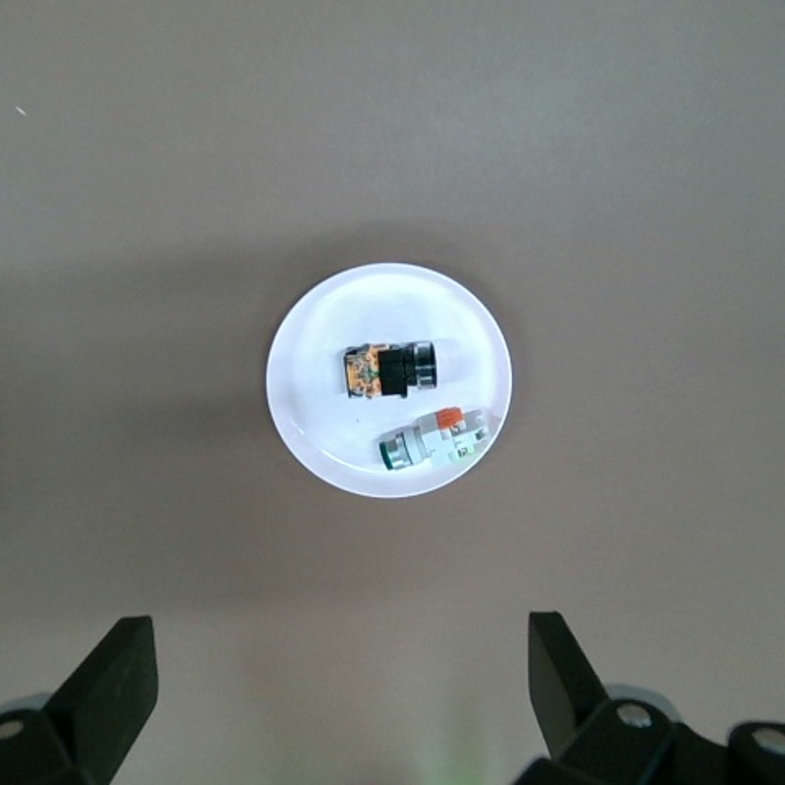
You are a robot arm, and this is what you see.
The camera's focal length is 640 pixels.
By how much should the gripper move forward to bring its tips level with the plate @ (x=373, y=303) (millimeters)? A rough figure will do. Number only.
Answer:
321
what's the side-to-side gap from the fingers to the plate
Give it in millimeters. A rough figure will do.
Answer:
7 right
From the gripper's perspective, how far above or below its aim is the plate (millimeters)? A rough figure will do.
Answer:
92 up
